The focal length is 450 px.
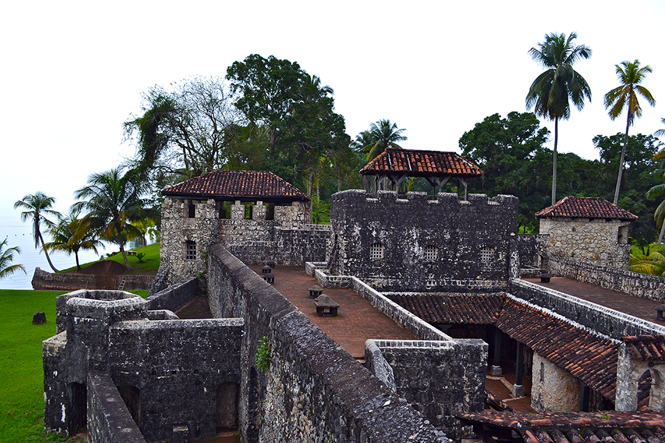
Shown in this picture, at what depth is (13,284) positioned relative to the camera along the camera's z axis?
3635cm

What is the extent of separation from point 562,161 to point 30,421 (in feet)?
133

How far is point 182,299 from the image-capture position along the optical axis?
71.2 ft

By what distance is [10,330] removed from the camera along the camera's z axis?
70.0 feet

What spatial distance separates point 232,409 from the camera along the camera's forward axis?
1252 centimetres

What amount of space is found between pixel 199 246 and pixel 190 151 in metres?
14.7

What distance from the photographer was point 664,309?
534 inches

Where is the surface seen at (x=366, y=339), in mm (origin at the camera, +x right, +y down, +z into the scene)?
(799, 2766, 10570)

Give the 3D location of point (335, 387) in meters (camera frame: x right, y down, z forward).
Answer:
(0.04, 1.99, 5.36)

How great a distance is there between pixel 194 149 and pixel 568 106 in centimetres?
2957

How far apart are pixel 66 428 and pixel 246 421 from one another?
508cm

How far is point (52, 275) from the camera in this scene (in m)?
32.2

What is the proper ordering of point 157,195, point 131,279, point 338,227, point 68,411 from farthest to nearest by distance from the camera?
point 157,195 > point 131,279 > point 338,227 > point 68,411

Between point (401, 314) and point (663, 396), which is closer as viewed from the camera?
point (663, 396)

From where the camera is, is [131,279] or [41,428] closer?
[41,428]

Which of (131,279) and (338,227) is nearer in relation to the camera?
(338,227)

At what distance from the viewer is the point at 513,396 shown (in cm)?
1549

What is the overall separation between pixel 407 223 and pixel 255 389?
32.7ft

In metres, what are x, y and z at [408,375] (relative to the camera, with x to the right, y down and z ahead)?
(1.58, 3.22, 9.38)

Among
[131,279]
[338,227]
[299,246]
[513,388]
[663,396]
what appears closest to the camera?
[663,396]

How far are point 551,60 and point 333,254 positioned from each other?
2708 centimetres

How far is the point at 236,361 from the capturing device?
478 inches

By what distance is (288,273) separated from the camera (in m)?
20.8
